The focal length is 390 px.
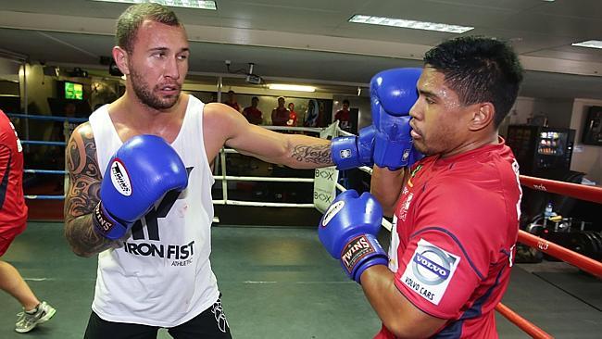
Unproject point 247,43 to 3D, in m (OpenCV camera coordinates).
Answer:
(-0.67, -1.59, 4.94)

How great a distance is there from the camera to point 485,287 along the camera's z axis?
32.6 inches

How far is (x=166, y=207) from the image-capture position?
1215 mm

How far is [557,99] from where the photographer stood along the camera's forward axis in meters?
9.84

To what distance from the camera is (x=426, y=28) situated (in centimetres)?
443

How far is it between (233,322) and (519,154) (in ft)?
27.4

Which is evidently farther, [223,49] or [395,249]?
[223,49]

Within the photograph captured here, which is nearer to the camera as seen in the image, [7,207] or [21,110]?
[7,207]

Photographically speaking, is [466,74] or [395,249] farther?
[395,249]

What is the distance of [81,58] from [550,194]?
7.76 metres

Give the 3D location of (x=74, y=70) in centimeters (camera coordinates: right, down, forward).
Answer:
(-462, -201, 804)

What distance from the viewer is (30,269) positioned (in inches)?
114

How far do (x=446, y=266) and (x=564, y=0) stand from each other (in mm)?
3515

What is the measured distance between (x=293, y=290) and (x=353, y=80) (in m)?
6.37

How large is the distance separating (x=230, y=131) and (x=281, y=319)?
1477 millimetres

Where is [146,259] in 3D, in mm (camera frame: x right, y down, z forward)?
(-473, 277, 1208)

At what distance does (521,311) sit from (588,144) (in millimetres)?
8585

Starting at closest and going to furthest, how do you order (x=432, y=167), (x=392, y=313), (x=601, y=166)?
(x=392, y=313) → (x=432, y=167) → (x=601, y=166)

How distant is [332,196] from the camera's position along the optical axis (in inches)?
146

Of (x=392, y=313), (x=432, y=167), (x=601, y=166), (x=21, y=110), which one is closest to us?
(x=392, y=313)

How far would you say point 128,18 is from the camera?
3.85 ft

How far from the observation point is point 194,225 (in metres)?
1.25

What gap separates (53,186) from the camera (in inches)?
255
